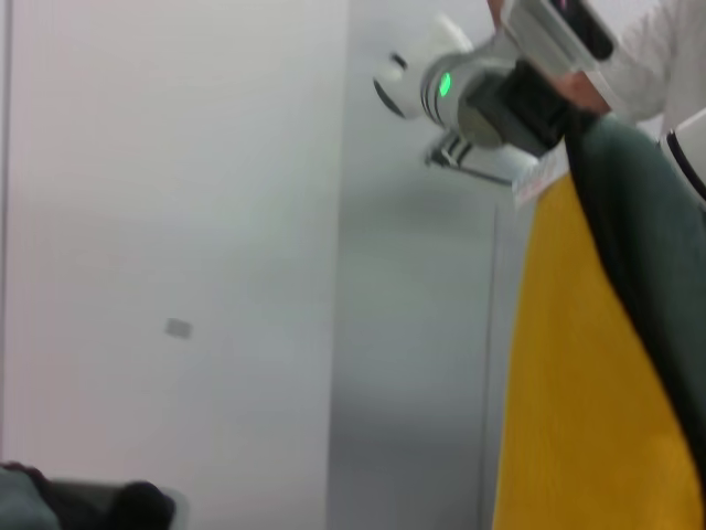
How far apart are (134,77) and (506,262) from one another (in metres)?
0.861

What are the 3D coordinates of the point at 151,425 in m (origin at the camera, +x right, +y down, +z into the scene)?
(-0.230, 0.186, 0.802)

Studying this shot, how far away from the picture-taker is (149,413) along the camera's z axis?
0.801 meters

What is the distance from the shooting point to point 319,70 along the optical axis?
83.2 cm

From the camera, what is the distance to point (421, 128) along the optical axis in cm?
138.1

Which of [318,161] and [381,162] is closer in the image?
[318,161]

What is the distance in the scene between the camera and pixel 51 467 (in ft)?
2.533

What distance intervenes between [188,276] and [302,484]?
301 mm

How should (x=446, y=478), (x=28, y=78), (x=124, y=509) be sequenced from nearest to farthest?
(x=124, y=509) < (x=28, y=78) < (x=446, y=478)

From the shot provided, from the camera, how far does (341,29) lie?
0.836m

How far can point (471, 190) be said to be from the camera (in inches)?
54.39

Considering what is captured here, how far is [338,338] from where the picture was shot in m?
1.305

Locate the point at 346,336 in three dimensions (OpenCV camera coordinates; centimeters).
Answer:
(0.3, 13.2, 130.9)

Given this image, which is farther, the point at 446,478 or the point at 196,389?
the point at 446,478

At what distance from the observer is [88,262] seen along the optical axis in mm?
772

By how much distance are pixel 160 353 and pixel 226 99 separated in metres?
0.312

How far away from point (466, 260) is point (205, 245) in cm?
69.8

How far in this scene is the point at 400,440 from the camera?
133.2 cm

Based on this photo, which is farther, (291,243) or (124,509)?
(291,243)

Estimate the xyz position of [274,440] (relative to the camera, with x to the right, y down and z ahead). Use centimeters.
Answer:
(-8.9, 21.5, 84.4)

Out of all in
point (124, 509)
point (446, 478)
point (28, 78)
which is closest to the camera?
point (124, 509)

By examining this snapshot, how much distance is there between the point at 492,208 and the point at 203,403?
0.791m

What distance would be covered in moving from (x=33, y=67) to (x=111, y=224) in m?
0.186
